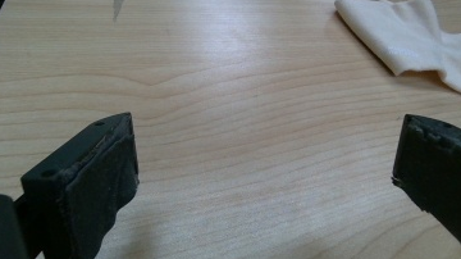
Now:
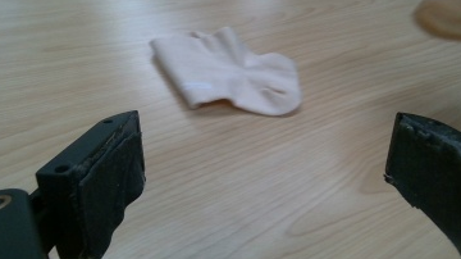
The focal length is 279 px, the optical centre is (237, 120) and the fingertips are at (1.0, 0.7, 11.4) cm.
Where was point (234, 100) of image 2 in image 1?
[445, 74]
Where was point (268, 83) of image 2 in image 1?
out of view
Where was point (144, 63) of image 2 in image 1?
[327, 21]
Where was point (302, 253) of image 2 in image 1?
out of view
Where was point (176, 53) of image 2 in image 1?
[369, 15]
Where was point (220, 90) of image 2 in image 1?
[431, 61]
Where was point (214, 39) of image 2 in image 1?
[408, 7]
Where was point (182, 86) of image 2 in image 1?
[387, 49]
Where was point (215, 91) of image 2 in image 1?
[426, 61]
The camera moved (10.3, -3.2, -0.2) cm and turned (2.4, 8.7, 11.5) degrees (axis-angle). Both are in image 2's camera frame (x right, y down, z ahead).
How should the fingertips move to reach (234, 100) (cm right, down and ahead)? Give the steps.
In image 1: (445, 74)
Lens distortion: small
Corrected for the turn = (445, 74) rotated by (-2.4, -8.7, -11.5) degrees = (374, 57)
Disparity in x = 374 - 234 = 140 px
Pixels from centre = 374 - 237 = 137 px
Depth = (focal length * move right - pixels from centre * move ahead) / disparity = (279 * 10.3 - 137 * (-0.2)) / 140 = (2873.7 - (-27.4)) / 140 = 2901.1 / 140 = 20.7 cm
Right of the camera = (x - centre x) * depth / focal length = (234 - 237) * 20.7 / 279 = -0.2 cm
Down from the camera = (y - centre y) * depth / focal length = (100 - 120) * 20.7 / 279 = -1.5 cm
Offset = (right, down, depth) - fingertips = (-0.2, -1.5, 20.7) - (1.0, 0.7, 11.4) = (-1.2, -2.2, 9.3) cm
Between the fingers? no
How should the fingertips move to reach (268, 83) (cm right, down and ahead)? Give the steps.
In image 1: out of view, so can't triangulate
Depth by eye ~ 22.9 cm
Right of the camera = (x - centre x) * depth / focal length = (268 - 237) * 22.9 / 279 = 2.5 cm
Down from the camera = (y - centre y) * depth / focal length = (83 - 120) * 22.9 / 279 = -3.0 cm
Offset = (right, down, depth) - fingertips = (2.5, -3.0, 22.9) - (1.0, 0.7, 11.4) = (1.5, -3.7, 11.5) cm
Between the fingers? no
